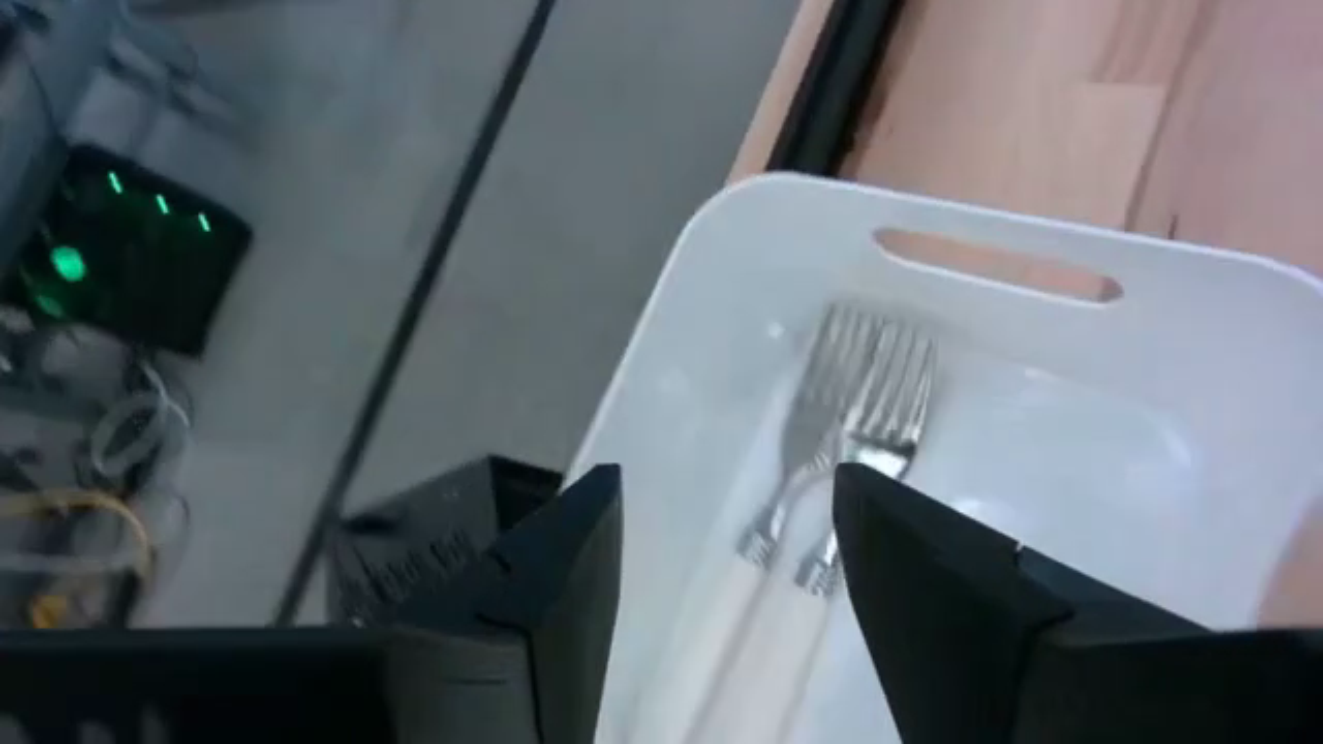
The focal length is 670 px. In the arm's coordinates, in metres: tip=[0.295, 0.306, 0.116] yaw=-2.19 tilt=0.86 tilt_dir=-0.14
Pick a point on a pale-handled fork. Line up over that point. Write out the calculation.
Pale-handled fork: at (755, 701)
Where the gripper would land: (879, 564)
Gap right in the picture ~ -0.042 m
Gap up in the picture ~ -0.039 m
Picture right, in the arm's axes = (cos(yaw), sin(yaw)) = (cos(-2.19), sin(-2.19)) = (-0.580, -0.814)
Picture up, in the arm's axes = (-sin(yaw), cos(yaw)) = (0.814, -0.580)
Move = gap right * picture right + gap up * picture up = -0.042 * (-0.580, -0.814) + (-0.039) * (0.814, -0.580) = (-0.007, 0.057) m
New position = tip + move = (0.295, 0.306) + (-0.007, 0.057) = (0.288, 0.363) m
Distance to move = sqrt((-0.007)**2 + 0.057**2) = 0.057 m
Lined up to begin with (within 0.02 m)? 0.057 >= 0.02, so no
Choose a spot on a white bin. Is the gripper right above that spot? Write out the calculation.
White bin: at (1123, 437)
Where the gripper would land: (879, 564)
Gap right in the picture ~ 0.069 m
Gap up in the picture ~ 0.029 m
Picture right, in the arm's axes = (cos(yaw), sin(yaw)) = (cos(-2.19), sin(-2.19)) = (-0.580, -0.814)
Picture up, in the arm's axes = (-sin(yaw), cos(yaw)) = (0.814, -0.580)
Move = gap right * picture right + gap up * picture up = 0.069 * (-0.580, -0.814) + 0.029 * (0.814, -0.580) = (-0.016, -0.073) m
New position = tip + move = (0.295, 0.306) + (-0.016, -0.073) = (0.279, 0.233) m
Distance to move = sqrt((-0.016)**2 + (-0.073)**2) = 0.075 m
Lined up (within 0.02 m)? 0.075 >= 0.02, so no
